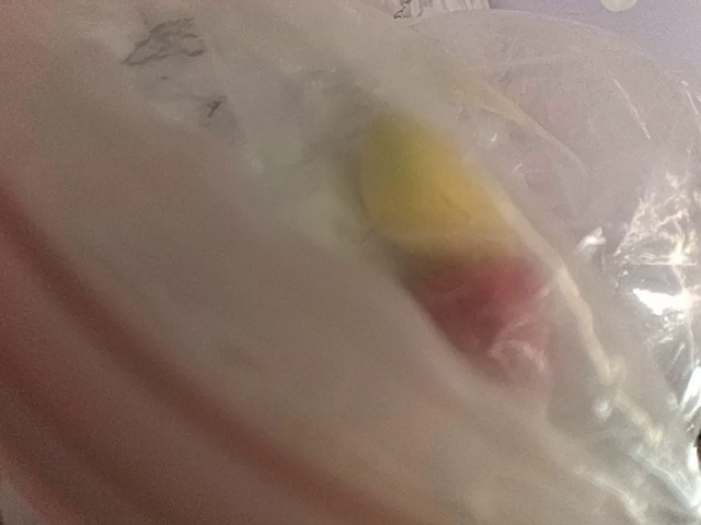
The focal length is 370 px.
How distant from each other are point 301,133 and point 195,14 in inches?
2.05

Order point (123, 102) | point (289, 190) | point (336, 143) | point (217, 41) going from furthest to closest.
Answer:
point (336, 143) → point (289, 190) → point (217, 41) → point (123, 102)

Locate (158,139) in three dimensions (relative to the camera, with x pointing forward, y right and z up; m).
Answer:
(0.073, -0.046, 0.030)

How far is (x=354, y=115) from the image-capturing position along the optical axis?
14.1 cm

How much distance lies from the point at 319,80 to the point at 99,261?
9.9 centimetres

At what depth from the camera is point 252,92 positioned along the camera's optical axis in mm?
97

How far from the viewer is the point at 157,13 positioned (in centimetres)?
6.8

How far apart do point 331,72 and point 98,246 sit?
0.350 feet

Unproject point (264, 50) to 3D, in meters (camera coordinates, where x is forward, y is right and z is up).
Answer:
(0.100, -0.029, 0.069)

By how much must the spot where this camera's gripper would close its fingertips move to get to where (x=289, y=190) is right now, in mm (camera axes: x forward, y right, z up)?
(17, -22, 77)

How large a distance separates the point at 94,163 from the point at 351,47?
4.78 inches

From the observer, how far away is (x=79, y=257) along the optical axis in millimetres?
58

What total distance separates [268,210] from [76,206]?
0.180 feet

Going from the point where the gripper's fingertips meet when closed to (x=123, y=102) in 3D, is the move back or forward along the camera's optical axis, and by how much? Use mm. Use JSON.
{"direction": "back", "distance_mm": 28}

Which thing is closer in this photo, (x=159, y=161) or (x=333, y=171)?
(x=159, y=161)

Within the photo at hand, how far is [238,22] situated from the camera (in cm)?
9.0

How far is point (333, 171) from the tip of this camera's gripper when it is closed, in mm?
96

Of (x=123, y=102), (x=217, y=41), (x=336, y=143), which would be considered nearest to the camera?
(x=123, y=102)

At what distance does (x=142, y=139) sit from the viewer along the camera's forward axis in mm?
70

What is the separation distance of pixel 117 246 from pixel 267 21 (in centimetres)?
8.7

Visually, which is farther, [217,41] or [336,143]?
[336,143]

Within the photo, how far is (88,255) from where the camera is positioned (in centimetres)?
6.0

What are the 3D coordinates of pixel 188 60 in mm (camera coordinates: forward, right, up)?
(78, -43, 54)

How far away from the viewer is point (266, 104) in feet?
0.33

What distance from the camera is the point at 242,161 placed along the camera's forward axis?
0.10 m
